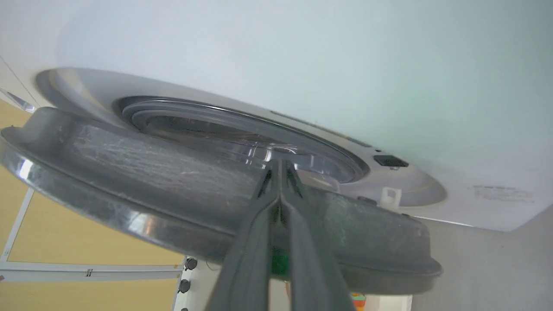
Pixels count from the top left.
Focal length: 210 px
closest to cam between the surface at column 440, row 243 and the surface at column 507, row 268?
surface at column 507, row 268
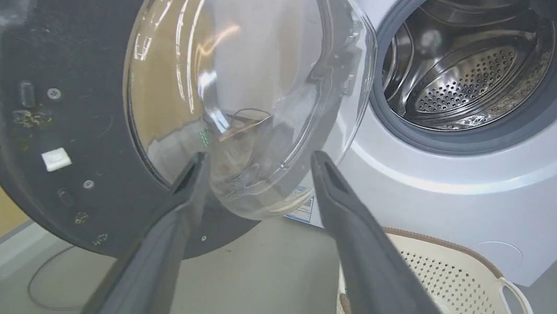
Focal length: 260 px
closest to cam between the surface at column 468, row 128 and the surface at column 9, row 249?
surface at column 468, row 128
